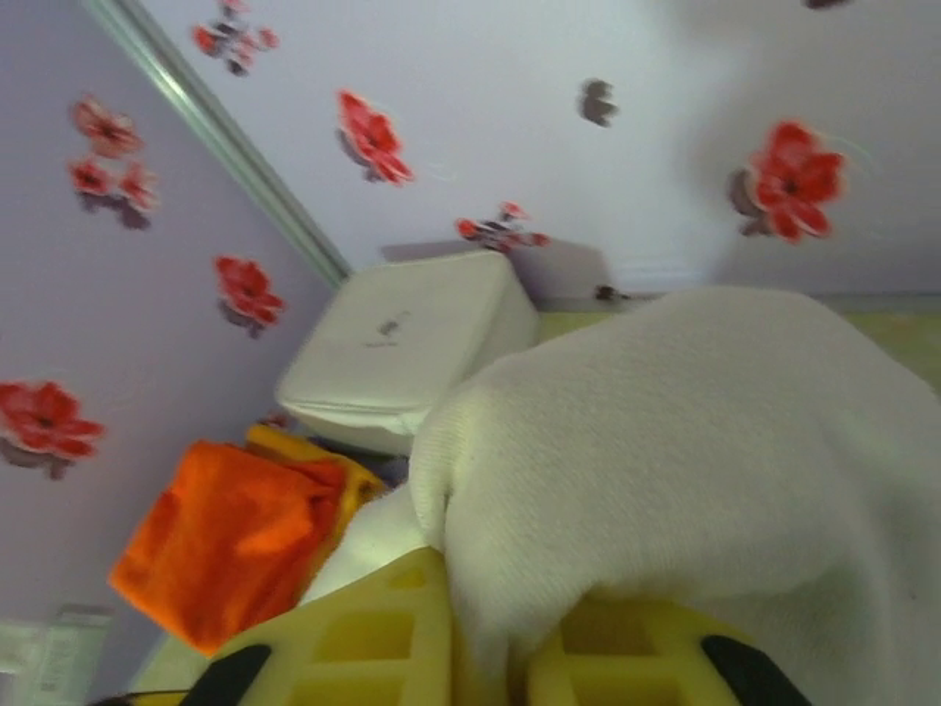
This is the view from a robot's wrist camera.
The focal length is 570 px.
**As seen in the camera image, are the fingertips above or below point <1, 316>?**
below

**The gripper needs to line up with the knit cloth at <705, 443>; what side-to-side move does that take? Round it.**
3 centimeters right

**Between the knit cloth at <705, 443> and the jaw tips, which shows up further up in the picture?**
the knit cloth at <705, 443>

